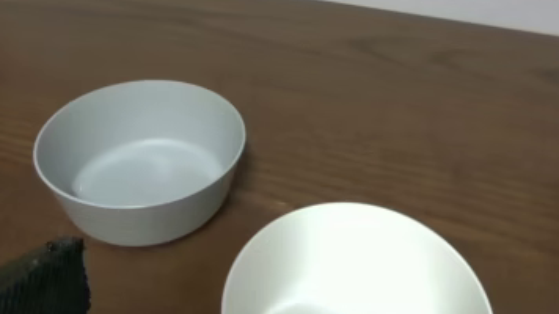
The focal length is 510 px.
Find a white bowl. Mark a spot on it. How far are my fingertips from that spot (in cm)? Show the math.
Where the fingertips would meet: at (317, 266), depth ≈ 9.5 cm
White bowl: at (354, 292), depth ≈ 27.5 cm
Ahead = object depth - fingertip depth = 27.5 - 9.5 = 18.0 cm
Right of the fingertips ≈ 1.8 cm
Down from the fingertips ≈ 7.8 cm
Total distance = sqrt(ahead^2 + right^2 + down^2) = sqrt(18.0^2 + 1.8^2 + 7.8^2) = 19.7 cm
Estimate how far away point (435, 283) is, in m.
0.256
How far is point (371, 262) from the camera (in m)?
0.277
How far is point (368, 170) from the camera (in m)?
0.367
